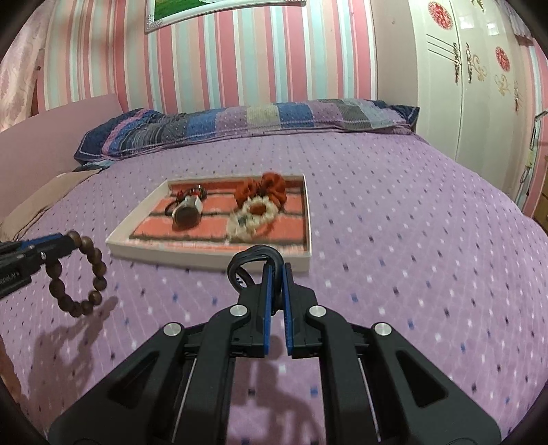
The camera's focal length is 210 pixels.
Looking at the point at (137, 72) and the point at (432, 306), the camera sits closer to the point at (432, 306).
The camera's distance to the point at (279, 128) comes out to 0.967 m.
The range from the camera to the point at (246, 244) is 0.309 m.
